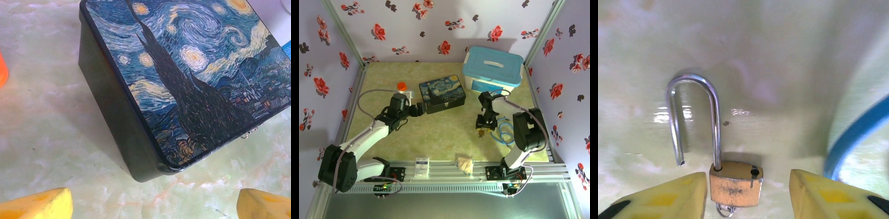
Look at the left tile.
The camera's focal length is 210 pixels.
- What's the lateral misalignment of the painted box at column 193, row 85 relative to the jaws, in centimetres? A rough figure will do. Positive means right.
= 4
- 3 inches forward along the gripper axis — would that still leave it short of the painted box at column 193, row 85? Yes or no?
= Yes
